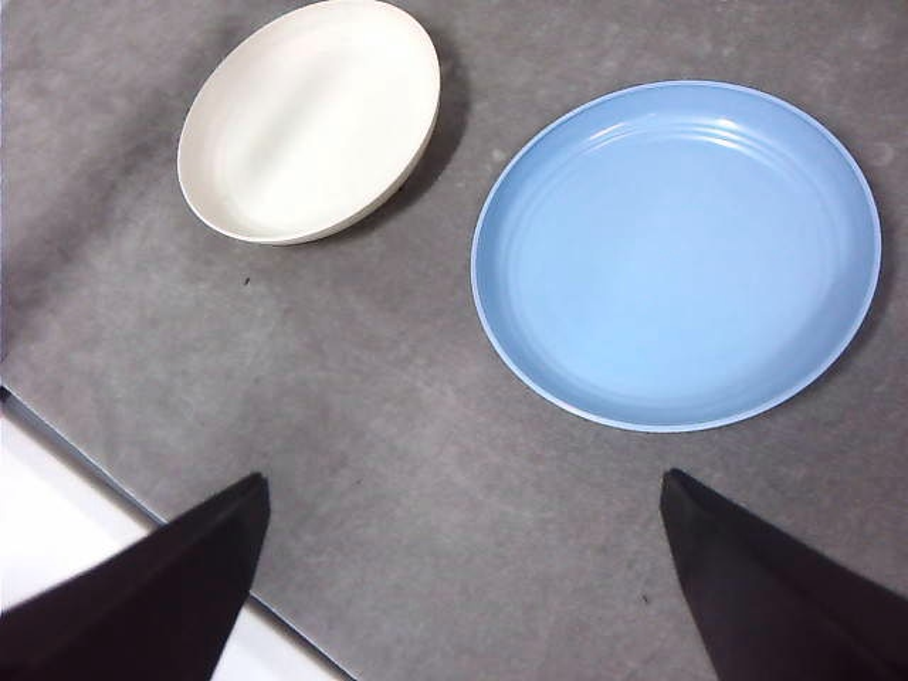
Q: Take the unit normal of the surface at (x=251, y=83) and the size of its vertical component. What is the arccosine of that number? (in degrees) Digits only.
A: 31
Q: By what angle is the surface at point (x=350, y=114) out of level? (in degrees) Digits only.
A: 9
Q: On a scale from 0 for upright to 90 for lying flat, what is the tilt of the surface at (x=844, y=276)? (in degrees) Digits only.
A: 52
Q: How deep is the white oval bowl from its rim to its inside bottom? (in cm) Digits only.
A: 2
